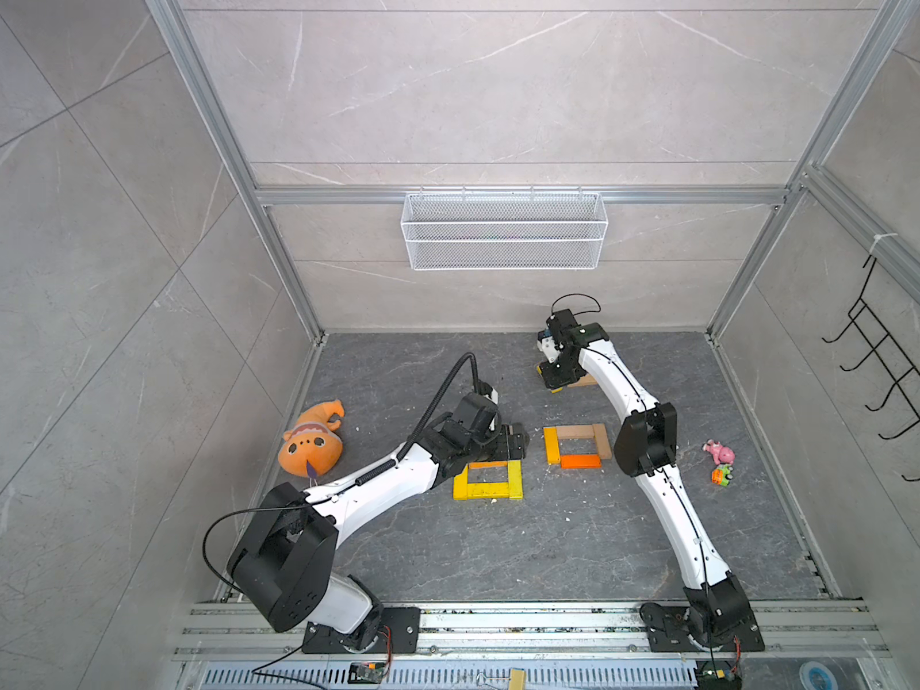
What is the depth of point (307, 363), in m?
1.226
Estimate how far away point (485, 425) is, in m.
0.682
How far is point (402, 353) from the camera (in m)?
1.183
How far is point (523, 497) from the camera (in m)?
0.905
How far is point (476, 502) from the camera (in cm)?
90.7
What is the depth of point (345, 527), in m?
0.462
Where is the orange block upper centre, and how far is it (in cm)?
(577, 461), 96.6 cm
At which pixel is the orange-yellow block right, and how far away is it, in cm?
(553, 446), 98.4 cm
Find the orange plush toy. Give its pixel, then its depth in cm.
(313, 449), 88.4 cm
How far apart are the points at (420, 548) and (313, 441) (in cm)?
31.7
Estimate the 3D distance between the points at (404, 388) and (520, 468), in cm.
37.8
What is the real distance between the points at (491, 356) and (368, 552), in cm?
57.8
